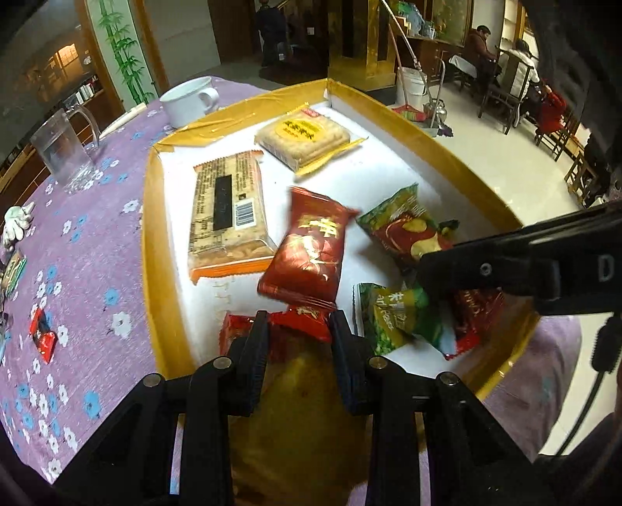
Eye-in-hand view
long cracker pack visible? Return a boolean. True
Do you have the small red packet in sight? Return a boolean. True
